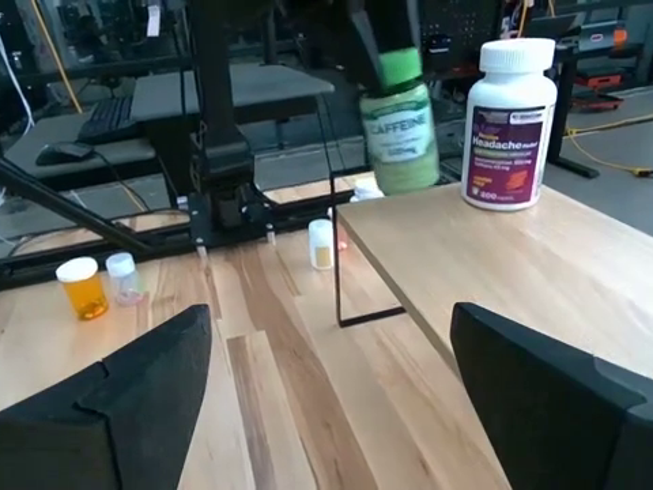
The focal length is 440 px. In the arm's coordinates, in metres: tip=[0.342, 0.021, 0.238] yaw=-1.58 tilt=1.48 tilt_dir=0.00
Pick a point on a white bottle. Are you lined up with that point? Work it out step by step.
White bottle: at (512, 97)
Spot straight below the gripper: below the image
Offset right in the image ≈ 0.159 m
Offset up in the image ≈ 0.266 m
Image right, in the arm's axes = (cos(yaw), sin(yaw)) = (cos(-1.58), sin(-1.58)) = (-0.009, -1.000)
Image up, in the arm's axes = (-sin(yaw), cos(yaw)) = (1.000, -0.009)
Move = offset right × image right + offset up × image up = 0.159 × (-0.009, -1.000) + 0.266 × (1.000, -0.009) = (0.265, -0.161) m
New position = tip + move = (0.342, 0.021) + (0.265, -0.161) = (0.607, -0.140) m
Length of the move = √(0.265² + (-0.161)²) = 0.310 m
Lined up (within 0.02 m)? 0.310 ≥ 0.02, so no
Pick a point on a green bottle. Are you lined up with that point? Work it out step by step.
Green bottle: at (397, 108)
Spot straight below the gripper: below the image
Offset right in the image ≈ 0.069 m
Offset up in the image ≈ 0.261 m
Image right, in the arm's axes = (cos(yaw), sin(yaw)) = (cos(-1.58), sin(-1.58)) = (-0.009, -1.000)
Image up, in the arm's axes = (-sin(yaw), cos(yaw)) = (1.000, -0.009)
Move = offset right × image right + offset up × image up = 0.069 × (-0.009, -1.000) + 0.261 × (1.000, -0.009) = (0.260, -0.071) m
New position = tip + move = (0.342, 0.021) + (0.260, -0.071) = (0.602, -0.050) m
Length of the move = √(0.260² + (-0.071)²) = 0.270 m
Lined up (within 0.02 m)? 0.270 ≥ 0.02, so no
